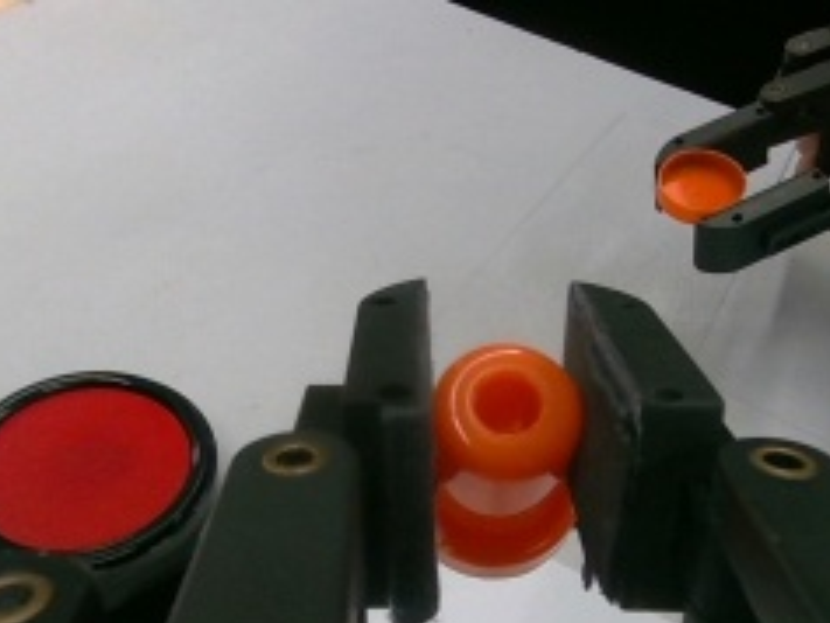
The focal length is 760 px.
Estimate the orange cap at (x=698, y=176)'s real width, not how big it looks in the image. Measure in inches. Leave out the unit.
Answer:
1
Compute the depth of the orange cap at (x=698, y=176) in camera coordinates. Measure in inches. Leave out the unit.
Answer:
9
